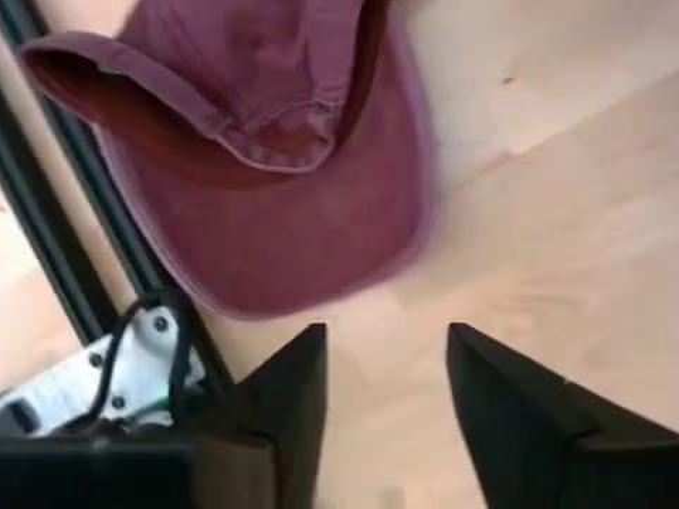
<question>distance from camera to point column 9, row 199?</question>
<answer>Approx. 29.3 centimeters</answer>
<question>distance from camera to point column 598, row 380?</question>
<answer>Approx. 23.7 centimeters</answer>
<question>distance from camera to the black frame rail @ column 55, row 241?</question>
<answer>Approx. 28.7 centimeters</answer>
